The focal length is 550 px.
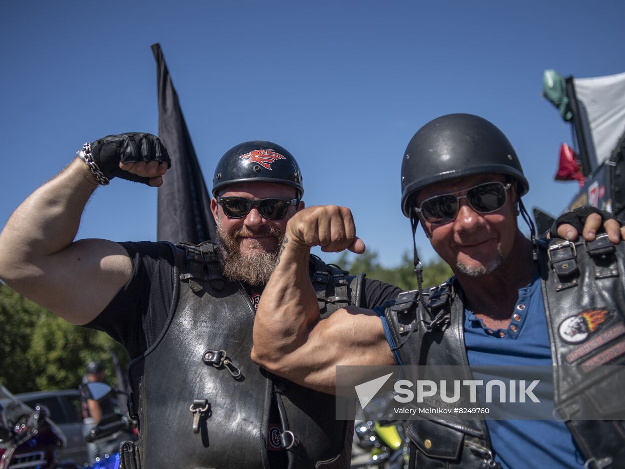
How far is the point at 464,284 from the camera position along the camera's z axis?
2301 mm

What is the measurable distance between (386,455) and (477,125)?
15.0ft

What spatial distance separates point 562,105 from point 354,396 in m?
7.77

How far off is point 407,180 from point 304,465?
1.29 meters

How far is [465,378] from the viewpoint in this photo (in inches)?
81.5

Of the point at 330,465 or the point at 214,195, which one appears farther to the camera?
the point at 214,195

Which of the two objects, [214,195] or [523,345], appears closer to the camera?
[523,345]

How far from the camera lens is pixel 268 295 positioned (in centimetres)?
233

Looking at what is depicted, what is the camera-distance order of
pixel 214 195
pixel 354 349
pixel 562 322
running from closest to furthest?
pixel 562 322 < pixel 354 349 < pixel 214 195

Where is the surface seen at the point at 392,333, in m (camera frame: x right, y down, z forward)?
(0.34, 0.42, 2.31)

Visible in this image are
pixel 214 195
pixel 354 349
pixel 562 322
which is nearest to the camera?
pixel 562 322

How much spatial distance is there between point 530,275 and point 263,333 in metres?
1.13

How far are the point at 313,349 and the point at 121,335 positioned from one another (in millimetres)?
900

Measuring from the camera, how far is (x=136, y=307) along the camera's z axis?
2.50 metres

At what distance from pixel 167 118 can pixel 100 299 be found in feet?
7.60

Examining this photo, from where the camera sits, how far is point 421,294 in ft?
7.51

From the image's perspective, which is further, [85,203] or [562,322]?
[85,203]

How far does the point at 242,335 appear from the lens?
2.51 meters

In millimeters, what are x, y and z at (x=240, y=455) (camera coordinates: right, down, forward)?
(-295, 905, 2245)

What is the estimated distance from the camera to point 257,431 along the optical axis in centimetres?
227

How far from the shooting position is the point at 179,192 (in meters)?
4.20

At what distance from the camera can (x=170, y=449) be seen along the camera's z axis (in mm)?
2281

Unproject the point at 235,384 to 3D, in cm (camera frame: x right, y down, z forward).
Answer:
(-33, 65, 239)
